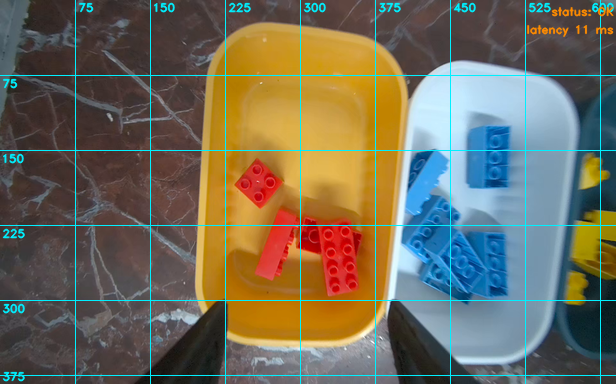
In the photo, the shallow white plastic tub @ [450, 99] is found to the right of the gripper.
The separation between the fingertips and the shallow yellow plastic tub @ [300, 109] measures 19.4 cm.
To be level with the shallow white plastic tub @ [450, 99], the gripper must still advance 17.8 cm.
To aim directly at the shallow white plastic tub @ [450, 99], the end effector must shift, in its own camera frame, up.
